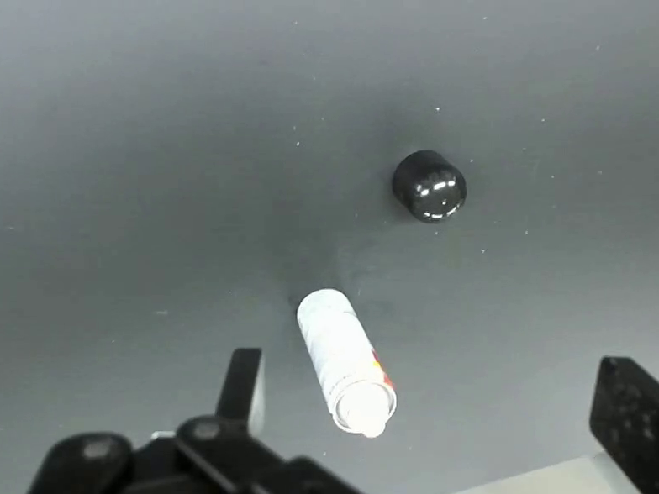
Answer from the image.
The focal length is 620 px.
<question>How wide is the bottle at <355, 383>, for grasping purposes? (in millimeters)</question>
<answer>~51 millimeters</answer>
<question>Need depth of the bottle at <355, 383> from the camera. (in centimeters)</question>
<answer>~46.6 centimeters</answer>
